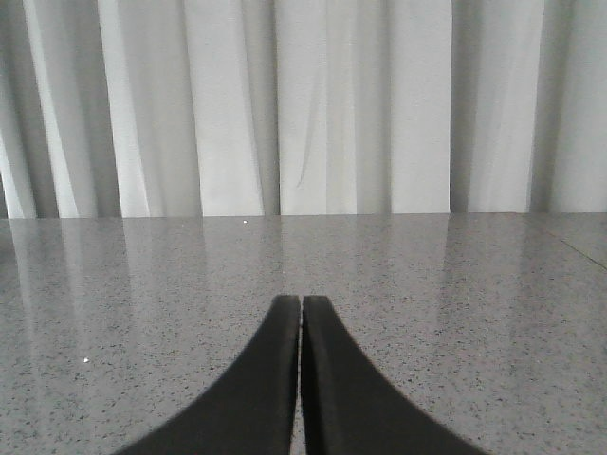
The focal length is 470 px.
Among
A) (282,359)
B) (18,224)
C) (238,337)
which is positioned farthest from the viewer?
(18,224)

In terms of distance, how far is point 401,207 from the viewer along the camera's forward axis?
0.761 m

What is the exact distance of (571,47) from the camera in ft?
2.242

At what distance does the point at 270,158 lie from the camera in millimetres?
758

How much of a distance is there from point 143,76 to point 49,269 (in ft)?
1.084

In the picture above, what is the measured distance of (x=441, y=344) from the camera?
0.384 meters

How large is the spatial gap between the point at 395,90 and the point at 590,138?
304 millimetres

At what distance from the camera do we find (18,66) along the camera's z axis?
28.25 inches

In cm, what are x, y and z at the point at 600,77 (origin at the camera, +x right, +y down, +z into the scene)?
(43.4, -20.1, 67.9)

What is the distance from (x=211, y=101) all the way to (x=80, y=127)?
216 millimetres

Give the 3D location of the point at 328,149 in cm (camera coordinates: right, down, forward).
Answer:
(4.4, -10.5, 73.1)

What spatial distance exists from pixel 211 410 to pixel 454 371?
321mm

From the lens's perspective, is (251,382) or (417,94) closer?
(251,382)

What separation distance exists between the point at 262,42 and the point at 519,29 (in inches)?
14.47

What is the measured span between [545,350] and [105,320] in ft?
1.241

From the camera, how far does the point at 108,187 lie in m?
0.787

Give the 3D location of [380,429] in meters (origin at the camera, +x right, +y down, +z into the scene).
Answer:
(0.011, 0.029, 0.064)

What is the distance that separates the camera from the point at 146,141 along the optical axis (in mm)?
758

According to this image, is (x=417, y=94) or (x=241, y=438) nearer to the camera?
(x=241, y=438)

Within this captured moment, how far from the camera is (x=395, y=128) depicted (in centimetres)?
72.1

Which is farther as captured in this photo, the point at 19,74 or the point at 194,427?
the point at 19,74

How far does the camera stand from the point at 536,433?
0.934 feet

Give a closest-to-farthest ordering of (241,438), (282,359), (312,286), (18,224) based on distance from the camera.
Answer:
1. (241,438)
2. (282,359)
3. (312,286)
4. (18,224)
